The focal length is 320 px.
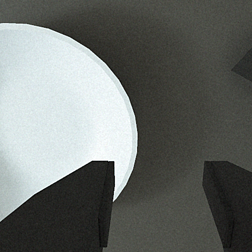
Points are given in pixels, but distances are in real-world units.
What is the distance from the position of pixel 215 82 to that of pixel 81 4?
92 mm

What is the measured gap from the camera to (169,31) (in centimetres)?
18.7

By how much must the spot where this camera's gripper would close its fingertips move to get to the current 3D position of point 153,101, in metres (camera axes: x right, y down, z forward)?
(0.007, -0.031, 0.095)

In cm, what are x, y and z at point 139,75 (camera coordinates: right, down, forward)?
(0.8, -3.1, 19.6)

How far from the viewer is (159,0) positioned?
0.181 m

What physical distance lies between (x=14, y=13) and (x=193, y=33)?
0.340ft

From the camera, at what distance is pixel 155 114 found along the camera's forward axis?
20.4cm

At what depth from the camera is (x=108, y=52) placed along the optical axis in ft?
0.627

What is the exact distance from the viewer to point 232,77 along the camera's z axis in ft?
0.644

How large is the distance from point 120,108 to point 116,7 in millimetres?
58

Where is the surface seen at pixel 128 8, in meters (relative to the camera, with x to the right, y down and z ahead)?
(0.001, -0.067, 0.183)

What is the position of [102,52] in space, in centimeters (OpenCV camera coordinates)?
(-1.4, -4.4, 19.1)

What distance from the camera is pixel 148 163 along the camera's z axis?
0.709 feet

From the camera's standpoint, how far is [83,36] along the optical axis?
188 millimetres

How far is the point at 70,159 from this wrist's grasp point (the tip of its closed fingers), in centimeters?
11.4

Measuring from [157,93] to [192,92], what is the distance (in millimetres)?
22

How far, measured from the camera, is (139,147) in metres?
0.212

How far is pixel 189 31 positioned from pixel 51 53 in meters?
0.080

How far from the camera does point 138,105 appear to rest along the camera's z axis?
202 millimetres

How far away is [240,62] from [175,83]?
0.041 m
